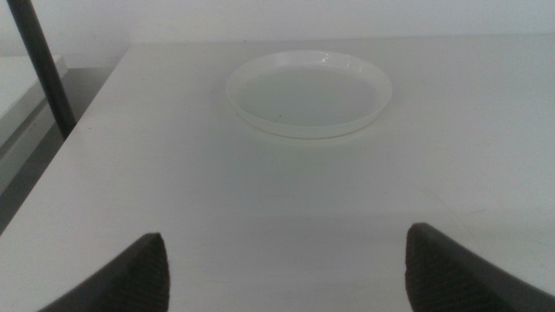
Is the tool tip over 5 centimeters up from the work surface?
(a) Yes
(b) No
(a)
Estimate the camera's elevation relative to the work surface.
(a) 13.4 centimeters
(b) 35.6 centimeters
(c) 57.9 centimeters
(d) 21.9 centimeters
(d)
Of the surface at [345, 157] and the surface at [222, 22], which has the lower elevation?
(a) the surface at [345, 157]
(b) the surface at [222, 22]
(a)
